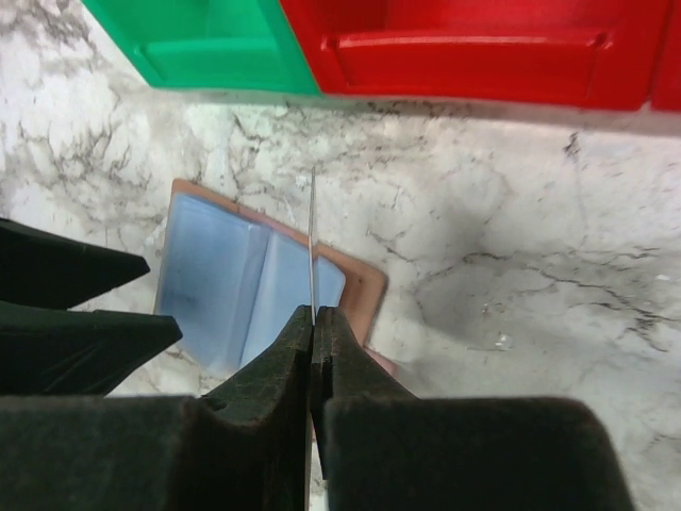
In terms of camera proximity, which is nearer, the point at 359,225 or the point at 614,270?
the point at 614,270

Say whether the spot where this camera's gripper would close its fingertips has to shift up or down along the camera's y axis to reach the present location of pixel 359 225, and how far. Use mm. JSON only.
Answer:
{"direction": "up", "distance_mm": 35}

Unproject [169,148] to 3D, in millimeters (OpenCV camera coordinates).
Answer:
(-113, -71, 306)

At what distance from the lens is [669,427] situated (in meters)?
0.168

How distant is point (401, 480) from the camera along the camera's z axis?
30 mm

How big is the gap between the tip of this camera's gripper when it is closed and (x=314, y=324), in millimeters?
23

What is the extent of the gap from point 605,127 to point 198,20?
0.221 meters

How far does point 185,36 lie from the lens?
25.9 cm

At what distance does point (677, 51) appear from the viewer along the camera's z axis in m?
0.119

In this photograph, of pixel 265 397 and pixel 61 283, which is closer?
pixel 265 397

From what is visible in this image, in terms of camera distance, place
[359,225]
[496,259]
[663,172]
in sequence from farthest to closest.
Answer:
[359,225] → [496,259] → [663,172]

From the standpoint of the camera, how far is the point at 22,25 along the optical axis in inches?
15.59

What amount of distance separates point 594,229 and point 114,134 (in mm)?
319

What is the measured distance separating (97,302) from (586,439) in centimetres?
40.6

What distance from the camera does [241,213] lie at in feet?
0.902

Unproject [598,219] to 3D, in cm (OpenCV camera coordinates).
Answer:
(9.8, -1.4, 17.4)

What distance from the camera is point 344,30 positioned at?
0.183 m

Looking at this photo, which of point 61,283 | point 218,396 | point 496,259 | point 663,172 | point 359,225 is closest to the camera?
point 218,396

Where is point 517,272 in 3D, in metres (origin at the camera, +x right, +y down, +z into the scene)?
(0.074, 0.007, 0.193)

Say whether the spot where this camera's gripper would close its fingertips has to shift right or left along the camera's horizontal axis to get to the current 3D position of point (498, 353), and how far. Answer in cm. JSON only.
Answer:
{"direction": "right", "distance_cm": 7.6}

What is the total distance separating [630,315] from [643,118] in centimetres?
7.2

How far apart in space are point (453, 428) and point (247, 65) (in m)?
0.210

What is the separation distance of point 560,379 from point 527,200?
0.074 m

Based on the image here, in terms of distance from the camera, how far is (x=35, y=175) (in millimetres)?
410

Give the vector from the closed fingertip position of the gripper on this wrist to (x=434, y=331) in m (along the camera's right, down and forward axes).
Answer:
(0.051, 0.016, 0.066)

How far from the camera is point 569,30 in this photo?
135 mm

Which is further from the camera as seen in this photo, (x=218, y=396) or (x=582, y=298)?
(x=582, y=298)
